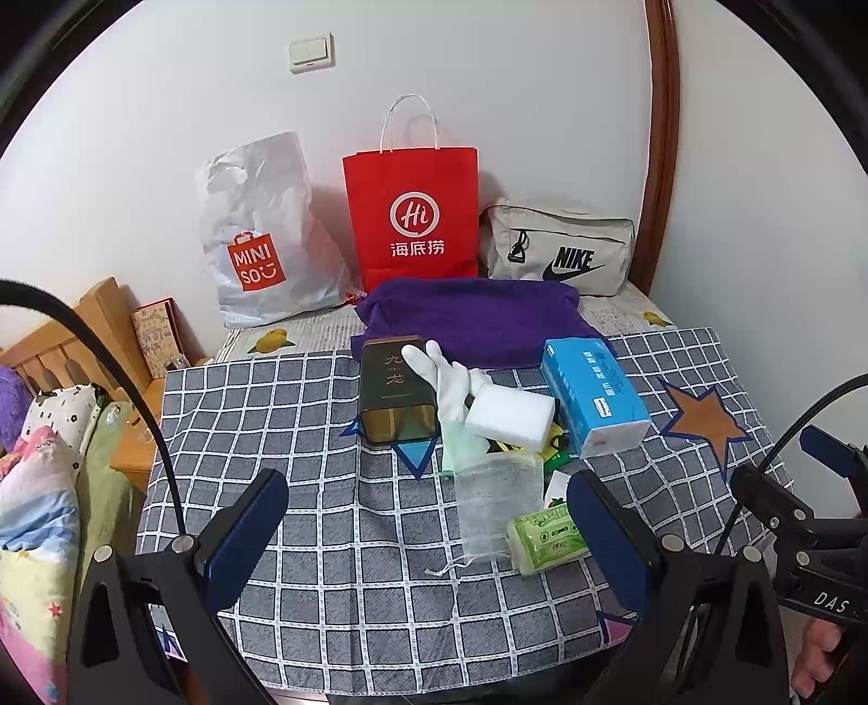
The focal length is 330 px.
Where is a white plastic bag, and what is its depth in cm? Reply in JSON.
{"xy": [260, 244], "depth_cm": 44.2}
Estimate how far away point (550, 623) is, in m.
0.21
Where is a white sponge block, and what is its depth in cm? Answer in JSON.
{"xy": [510, 415], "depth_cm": 31.6}
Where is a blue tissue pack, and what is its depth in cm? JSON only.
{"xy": [594, 401], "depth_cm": 33.0}
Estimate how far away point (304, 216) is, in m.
0.46
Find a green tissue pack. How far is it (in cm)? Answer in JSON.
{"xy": [545, 537], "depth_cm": 25.0}
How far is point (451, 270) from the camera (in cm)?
59.9
